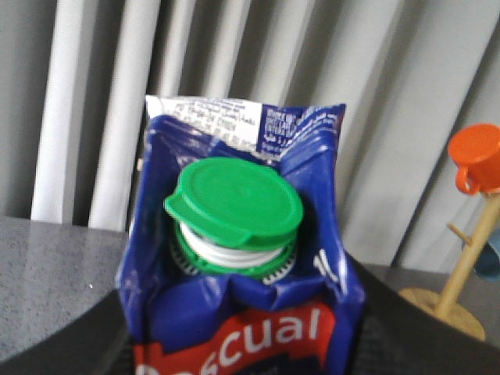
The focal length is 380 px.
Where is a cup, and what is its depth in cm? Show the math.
Location: (474, 146)
Opposite edges: (474, 125), (474, 194)
Size in pixels = 194 - 125 = 69 px
Physical size ~ 9.2 cm
Depth = focal length * physical size / size in pixels = 380 * 9.2 / 69 = 50.7 cm
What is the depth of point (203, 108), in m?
0.112
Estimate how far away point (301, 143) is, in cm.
10.6
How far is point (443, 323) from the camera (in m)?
0.073
